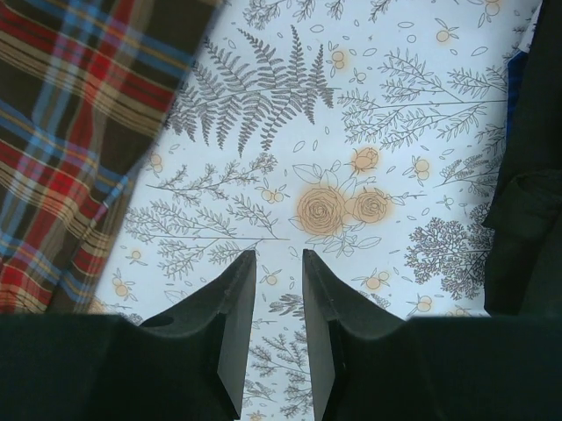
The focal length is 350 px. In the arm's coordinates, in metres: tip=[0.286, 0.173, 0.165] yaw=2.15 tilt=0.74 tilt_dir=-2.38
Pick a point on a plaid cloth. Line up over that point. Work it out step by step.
Plaid cloth: pixel (94, 69)
Where the gripper would land: (309, 211)
Error right in the image ≈ -0.179 m
Error up in the image ≈ 0.119 m
Image right, in the arm's axes = (cos(yaw), sin(yaw)) = (cos(2.15), sin(2.15)) = (-0.547, 0.837)
Image up, in the arm's axes = (-sin(yaw), cos(yaw)) = (-0.837, -0.547)
Move = error right × image right + error up × image up = -0.179 × (-0.547, 0.837) + 0.119 × (-0.837, -0.547) = (-0.002, -0.215) m
Target = tip + move = (0.286, 0.173) + (-0.002, -0.215) = (0.284, -0.042) m
Distance to move = √((-0.002)² + (-0.215)²) = 0.215 m
Lined up to begin with (within 0.02 m)? 0.215 ≥ 0.02, so no
